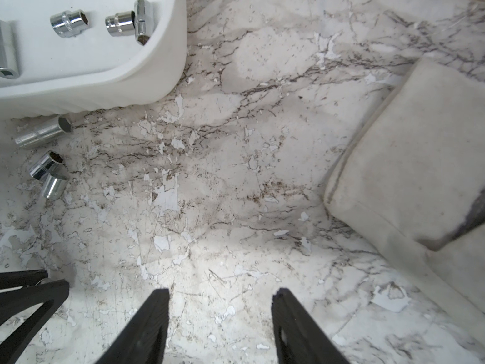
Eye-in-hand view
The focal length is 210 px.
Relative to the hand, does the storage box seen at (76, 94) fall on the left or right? left
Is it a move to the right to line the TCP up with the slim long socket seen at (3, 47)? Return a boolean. false
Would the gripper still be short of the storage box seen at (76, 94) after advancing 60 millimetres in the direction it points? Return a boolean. true
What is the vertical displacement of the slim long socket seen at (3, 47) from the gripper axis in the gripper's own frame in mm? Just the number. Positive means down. -107
